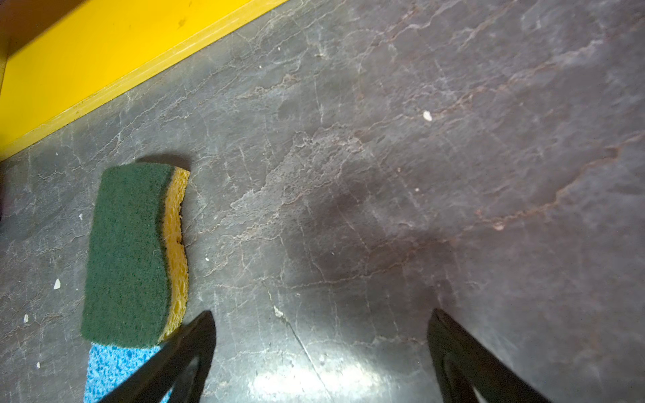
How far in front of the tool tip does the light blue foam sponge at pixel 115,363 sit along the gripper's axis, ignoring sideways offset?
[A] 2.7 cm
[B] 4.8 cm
[A]

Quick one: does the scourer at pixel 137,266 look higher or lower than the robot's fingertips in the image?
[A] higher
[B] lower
[A]

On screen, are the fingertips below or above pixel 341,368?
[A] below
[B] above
[B]

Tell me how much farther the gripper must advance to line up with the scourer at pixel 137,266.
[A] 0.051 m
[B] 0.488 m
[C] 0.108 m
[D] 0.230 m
[A]

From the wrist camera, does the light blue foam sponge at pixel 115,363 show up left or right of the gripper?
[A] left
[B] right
[A]

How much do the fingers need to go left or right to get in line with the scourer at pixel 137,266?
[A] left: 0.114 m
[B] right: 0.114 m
[A]

